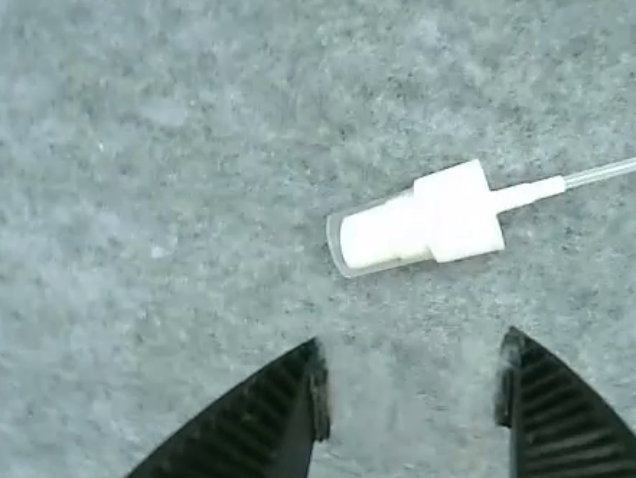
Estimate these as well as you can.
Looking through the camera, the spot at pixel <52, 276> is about 19.2 cm away.
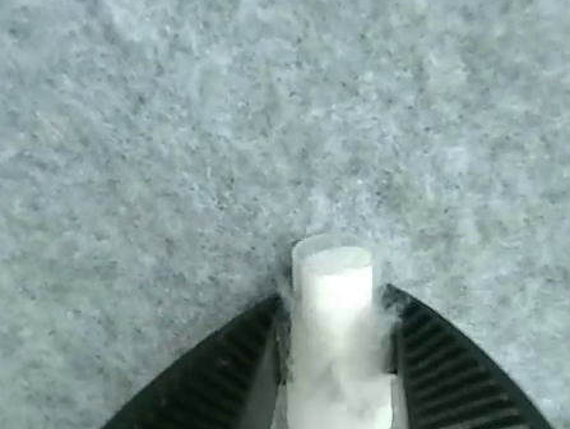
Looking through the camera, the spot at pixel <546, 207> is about 11.4 cm away.
